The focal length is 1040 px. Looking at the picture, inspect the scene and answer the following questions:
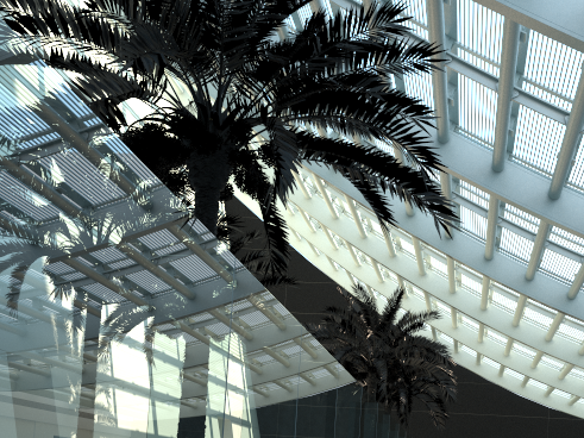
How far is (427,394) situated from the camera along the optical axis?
37.0 meters

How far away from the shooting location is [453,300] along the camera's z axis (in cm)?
2778

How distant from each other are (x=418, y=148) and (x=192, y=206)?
27.1 metres

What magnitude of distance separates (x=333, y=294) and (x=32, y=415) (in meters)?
37.7

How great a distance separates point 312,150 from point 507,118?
13.5 ft

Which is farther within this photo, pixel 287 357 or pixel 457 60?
pixel 457 60

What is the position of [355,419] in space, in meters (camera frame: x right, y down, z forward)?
(0.87, 2.79, 14.31)

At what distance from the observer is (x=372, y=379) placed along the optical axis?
94.2 ft

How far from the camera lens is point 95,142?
14.7ft

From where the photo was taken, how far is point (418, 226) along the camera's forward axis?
2223 cm

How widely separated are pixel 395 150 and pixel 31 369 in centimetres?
1478

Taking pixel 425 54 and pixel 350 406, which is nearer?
pixel 425 54

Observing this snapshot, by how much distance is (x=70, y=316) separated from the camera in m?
4.20

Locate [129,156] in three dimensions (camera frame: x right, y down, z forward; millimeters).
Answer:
(-735, -270, 4895)

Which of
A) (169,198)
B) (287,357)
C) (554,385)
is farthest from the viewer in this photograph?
(554,385)

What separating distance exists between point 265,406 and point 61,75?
18.8 meters

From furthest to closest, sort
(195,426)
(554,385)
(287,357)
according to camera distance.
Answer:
(554,385), (287,357), (195,426)

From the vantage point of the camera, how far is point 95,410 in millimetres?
4452

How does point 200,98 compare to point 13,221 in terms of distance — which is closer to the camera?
point 13,221

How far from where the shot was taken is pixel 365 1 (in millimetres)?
13017

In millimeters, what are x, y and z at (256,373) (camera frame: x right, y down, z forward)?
(-270, 1145, 7700)

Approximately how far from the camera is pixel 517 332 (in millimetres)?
27276

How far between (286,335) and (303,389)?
1.19m
